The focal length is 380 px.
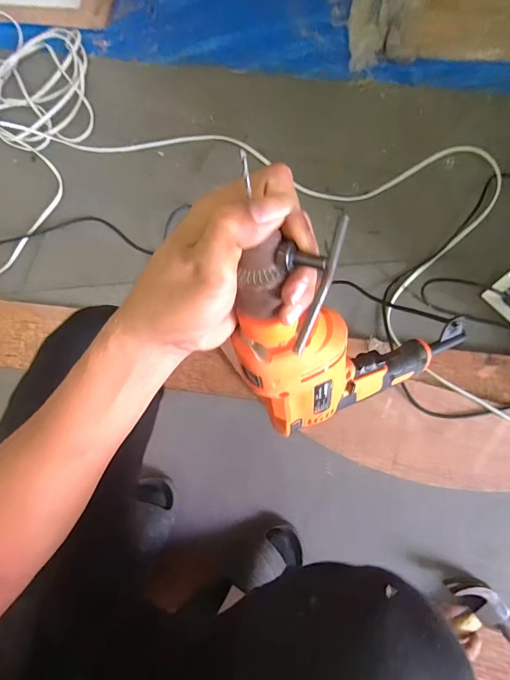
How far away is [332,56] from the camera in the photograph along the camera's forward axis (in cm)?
79.0

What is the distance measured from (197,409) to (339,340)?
0.480 meters

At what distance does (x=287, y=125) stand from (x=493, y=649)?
3.286 ft

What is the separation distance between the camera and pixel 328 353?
0.940ft

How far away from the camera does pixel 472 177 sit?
71.2 centimetres

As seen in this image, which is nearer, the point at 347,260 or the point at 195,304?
the point at 195,304

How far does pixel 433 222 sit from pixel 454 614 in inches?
26.65

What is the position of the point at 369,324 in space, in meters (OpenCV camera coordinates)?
(0.220, -0.030, 0.730)

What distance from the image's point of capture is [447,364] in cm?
68.8

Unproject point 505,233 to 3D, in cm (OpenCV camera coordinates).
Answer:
(49.2, -21.0, 74.9)

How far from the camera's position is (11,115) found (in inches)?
34.09

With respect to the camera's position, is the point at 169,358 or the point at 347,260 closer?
the point at 169,358

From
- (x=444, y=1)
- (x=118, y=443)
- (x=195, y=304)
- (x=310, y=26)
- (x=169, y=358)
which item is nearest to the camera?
(x=195, y=304)

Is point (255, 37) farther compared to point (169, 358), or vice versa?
point (255, 37)

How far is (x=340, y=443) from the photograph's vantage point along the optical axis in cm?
67.8

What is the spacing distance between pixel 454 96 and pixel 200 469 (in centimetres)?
88.3

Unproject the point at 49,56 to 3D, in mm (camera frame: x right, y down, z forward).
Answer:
(-466, -643, 865)

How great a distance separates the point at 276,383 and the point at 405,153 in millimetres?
684

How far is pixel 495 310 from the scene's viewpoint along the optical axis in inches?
26.95

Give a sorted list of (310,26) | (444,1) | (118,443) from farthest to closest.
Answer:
(310,26) → (444,1) → (118,443)

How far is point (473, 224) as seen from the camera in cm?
70.5

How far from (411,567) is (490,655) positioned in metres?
0.160

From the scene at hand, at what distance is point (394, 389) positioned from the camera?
0.671 metres
